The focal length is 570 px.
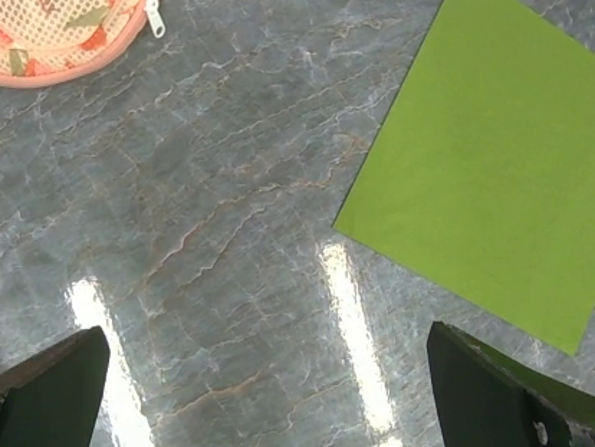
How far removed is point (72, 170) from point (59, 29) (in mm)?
78

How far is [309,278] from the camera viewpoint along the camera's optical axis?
0.366 meters

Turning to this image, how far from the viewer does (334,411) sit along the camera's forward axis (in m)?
0.368

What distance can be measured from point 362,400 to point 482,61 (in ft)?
0.799

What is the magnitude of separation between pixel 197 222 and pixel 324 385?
0.135m

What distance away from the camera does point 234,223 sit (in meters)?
0.356

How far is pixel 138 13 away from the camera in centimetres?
32.0

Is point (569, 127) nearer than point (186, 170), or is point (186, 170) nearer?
point (186, 170)

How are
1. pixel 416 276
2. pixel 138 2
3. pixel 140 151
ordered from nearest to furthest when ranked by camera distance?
pixel 138 2
pixel 140 151
pixel 416 276

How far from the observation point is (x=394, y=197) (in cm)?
38.0

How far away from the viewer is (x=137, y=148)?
343 mm

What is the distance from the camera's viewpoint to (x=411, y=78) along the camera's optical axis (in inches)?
15.15

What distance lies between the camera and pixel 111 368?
336mm

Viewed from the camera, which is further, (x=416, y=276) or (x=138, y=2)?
(x=416, y=276)

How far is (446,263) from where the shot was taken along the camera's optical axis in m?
0.387

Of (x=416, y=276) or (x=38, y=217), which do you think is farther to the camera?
(x=416, y=276)

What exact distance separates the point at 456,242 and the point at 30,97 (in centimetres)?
28.5

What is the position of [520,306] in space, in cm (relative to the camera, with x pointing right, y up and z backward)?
(15.7, -5.9, -40.0)

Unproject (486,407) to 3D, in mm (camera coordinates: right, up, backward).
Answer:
(37, -36, -109)

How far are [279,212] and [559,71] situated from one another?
0.224 metres

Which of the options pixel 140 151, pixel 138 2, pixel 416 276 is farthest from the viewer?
pixel 416 276

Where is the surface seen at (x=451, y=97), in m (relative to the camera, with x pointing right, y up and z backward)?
(0.103, 0.084, -0.391)

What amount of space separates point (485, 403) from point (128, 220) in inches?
10.73
